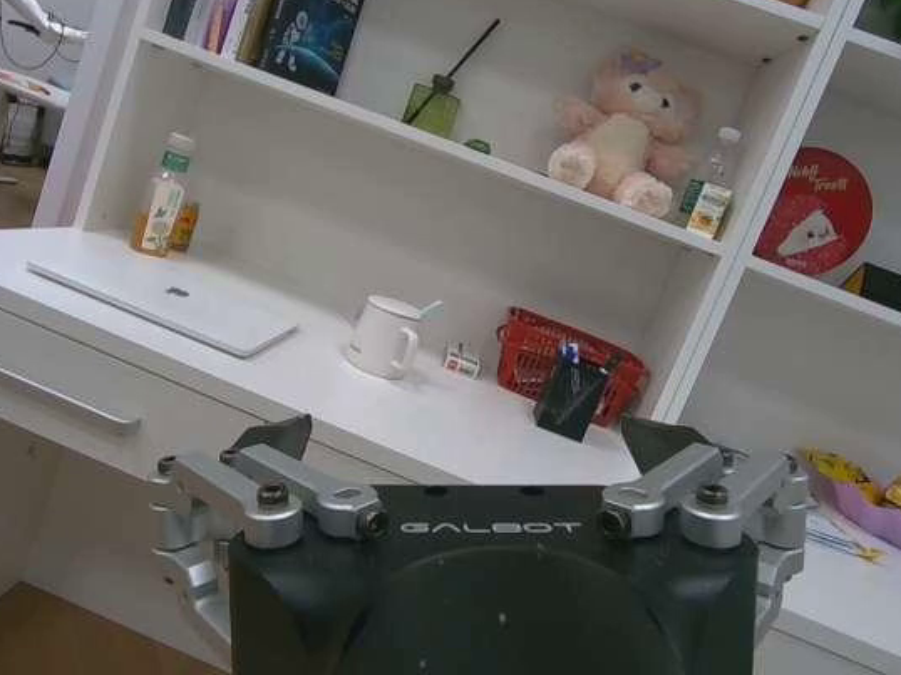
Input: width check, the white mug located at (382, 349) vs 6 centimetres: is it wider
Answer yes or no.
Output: Yes
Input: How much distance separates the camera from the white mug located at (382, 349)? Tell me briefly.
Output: In camera coordinates, the white mug located at (382, 349) has a depth of 88.1 centimetres.
